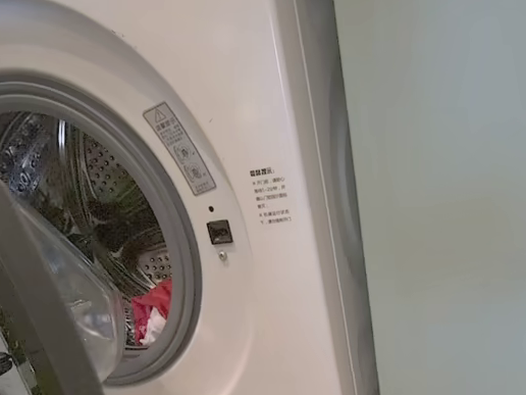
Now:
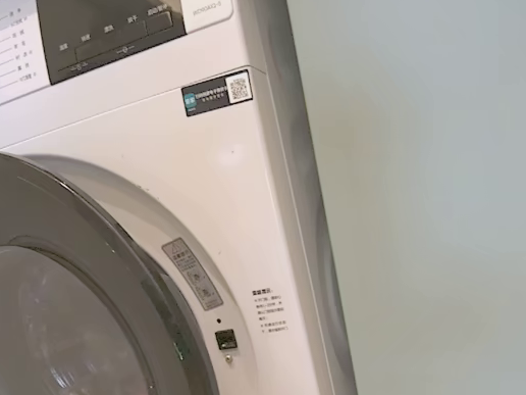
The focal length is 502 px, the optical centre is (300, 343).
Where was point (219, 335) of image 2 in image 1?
[212, 227]
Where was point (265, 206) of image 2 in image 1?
[268, 61]
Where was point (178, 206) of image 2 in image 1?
[162, 60]
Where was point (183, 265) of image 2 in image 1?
[169, 138]
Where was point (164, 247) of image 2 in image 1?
[146, 114]
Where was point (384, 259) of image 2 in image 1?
[412, 135]
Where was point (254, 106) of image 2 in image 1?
out of view
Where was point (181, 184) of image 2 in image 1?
[165, 30]
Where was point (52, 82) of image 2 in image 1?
out of view
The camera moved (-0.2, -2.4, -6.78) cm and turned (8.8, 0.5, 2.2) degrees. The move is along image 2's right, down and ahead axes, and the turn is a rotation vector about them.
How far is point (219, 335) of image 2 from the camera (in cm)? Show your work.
Same point in image 1: (212, 227)
Lens distortion: small
Without the rotation = (212, 227) rotated by (-8.8, -0.5, -2.2) degrees = (207, 309)
Shift in y = 309 − 335 = -26 px
Pixels from centre = 309 − 343 = -34 px
Depth = (focal length × move down − pixels from centre × move ahead) / shift = (502 × (-2.4) − (-34) × (-6.78)) / (-26) = (-1204.8 − 230.52) / (-26) = -1435.32 / (-26) = 55.2 cm
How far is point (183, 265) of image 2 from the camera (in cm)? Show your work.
Same point in image 1: (169, 138)
Lens distortion: small
Without the rotation = (169, 138) rotated by (-8.8, -0.5, -2.2) degrees = (165, 228)
Shift in y = 228 − 265 = -37 px
Pixels from centre = 228 − 343 = -115 px
Depth = (focal length × move down − pixels from centre × move ahead) / shift = (502 × (-2.4) − (-115) × (-6.78)) / (-37) = (-1204.8 − 779.7) / (-37) = -1984.5 / (-37) = 53.6 cm
